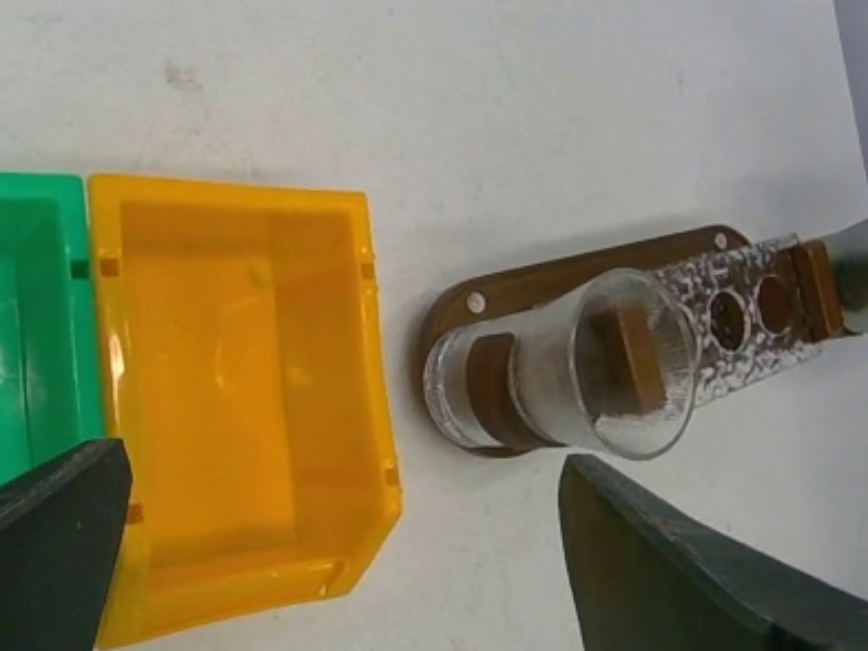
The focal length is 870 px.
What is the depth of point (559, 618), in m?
0.514
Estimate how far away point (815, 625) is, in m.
0.076
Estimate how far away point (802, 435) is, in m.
0.661
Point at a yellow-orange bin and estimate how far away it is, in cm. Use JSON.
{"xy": [238, 295], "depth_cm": 42.1}
